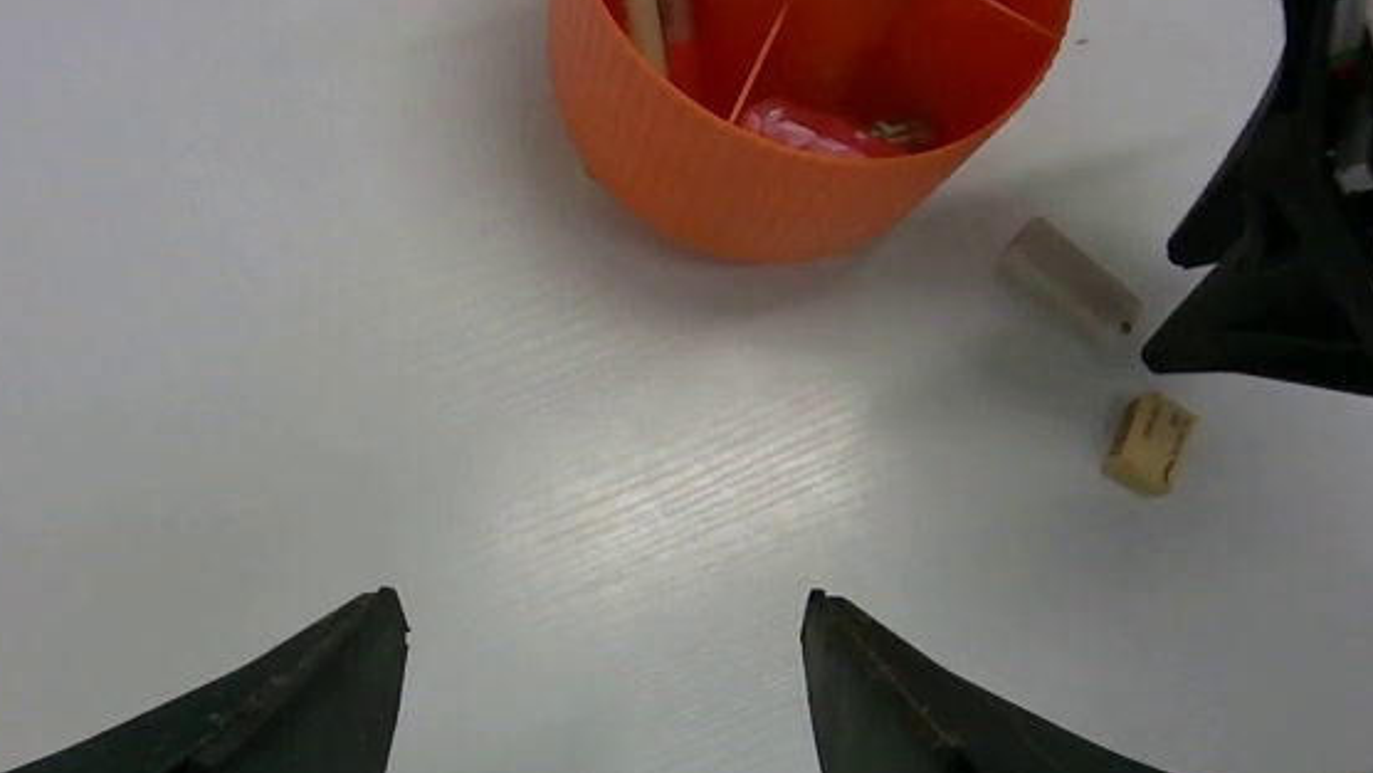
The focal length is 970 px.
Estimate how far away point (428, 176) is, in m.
0.33
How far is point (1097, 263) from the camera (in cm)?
36.1
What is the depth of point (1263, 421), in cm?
37.2
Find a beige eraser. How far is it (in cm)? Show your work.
Position in the image: (1154, 433)
Edge pixels: (1132, 487), (1169, 401)
Span in the image = √((1169 − 1132)² + (487 − 401)²) = 94 px
True span ≈ 3.5 cm
Depth = focal length × true span / span in the image = 970 × 3.5 / 94 = 36.1 cm
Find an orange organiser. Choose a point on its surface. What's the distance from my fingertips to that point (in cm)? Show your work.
Where the fingertips would meet: at (600, 615), depth ≈ 14.9 cm
Orange organiser: at (823, 23), depth ≈ 26.6 cm
Ahead = object depth − fingertip depth = 26.6 − 14.9 = 11.7 cm
Right of the fingertips ≈ 5.6 cm
Down from the fingertips ≈ -14.9 cm
Total distance = √(ahead² + right² + down²) = √(11.7² + 5.6² + (-14.9)²) = 19.8 cm
